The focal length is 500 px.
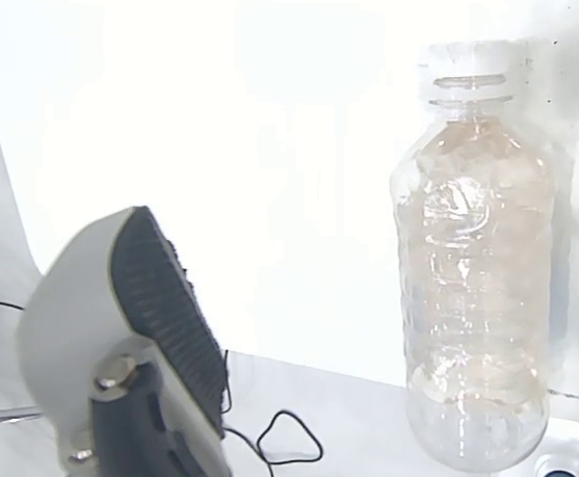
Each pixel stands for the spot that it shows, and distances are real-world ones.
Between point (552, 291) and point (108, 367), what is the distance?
20.0cm

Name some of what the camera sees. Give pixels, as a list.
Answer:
- clear plastic bottle [477, 284]

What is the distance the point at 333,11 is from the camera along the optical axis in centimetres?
22.1

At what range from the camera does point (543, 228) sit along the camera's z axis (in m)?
0.183

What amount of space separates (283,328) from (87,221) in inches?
5.67

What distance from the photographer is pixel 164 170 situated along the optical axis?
30.5 centimetres

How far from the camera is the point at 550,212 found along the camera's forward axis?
7.28 inches

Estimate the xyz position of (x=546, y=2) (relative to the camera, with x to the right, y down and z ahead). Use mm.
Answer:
(99, -94, 176)

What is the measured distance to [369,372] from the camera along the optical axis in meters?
0.293

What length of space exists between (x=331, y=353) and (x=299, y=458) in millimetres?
1113

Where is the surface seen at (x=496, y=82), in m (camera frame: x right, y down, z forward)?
(0.072, -0.055, 0.164)

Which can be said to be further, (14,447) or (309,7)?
(14,447)

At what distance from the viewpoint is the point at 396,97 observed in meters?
0.222

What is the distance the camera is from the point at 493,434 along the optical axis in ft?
0.690

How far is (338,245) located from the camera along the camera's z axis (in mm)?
269

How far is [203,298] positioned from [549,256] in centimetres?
21.5

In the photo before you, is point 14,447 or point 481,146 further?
point 14,447

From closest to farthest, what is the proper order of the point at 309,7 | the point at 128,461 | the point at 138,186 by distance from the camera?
the point at 128,461, the point at 309,7, the point at 138,186
